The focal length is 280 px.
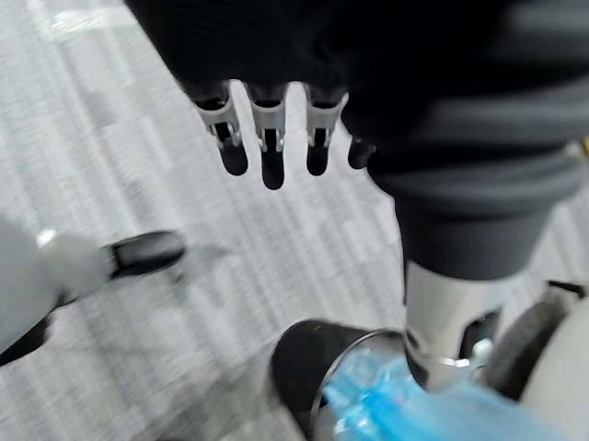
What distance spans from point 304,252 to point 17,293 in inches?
18.05

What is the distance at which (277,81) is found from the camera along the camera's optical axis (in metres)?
0.07

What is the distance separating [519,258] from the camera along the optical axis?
51mm

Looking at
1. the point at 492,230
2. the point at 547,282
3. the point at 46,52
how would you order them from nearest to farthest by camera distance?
the point at 492,230 → the point at 46,52 → the point at 547,282

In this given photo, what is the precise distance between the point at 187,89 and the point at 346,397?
1.125 feet

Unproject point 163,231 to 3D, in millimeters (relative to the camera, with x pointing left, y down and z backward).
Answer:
(244, 4, -481)

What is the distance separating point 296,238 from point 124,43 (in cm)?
49.1

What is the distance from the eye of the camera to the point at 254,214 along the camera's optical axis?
1.844 feet

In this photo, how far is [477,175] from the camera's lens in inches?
1.73

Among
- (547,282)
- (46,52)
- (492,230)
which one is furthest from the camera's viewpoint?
(547,282)

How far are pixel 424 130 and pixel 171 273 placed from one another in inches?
20.43

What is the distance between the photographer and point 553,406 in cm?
52.3

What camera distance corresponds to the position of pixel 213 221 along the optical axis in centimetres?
52.6

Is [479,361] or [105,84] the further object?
[105,84]

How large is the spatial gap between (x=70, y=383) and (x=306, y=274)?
427mm

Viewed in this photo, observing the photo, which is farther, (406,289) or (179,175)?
(179,175)

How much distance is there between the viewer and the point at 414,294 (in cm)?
6.1

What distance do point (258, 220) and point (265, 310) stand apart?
179 millimetres

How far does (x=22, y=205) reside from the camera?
424 mm

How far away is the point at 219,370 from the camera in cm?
49.7

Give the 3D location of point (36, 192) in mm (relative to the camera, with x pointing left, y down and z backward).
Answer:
(420, -57, -432)

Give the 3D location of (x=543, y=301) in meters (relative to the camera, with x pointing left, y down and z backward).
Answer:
(-0.787, 0.241, -0.912)
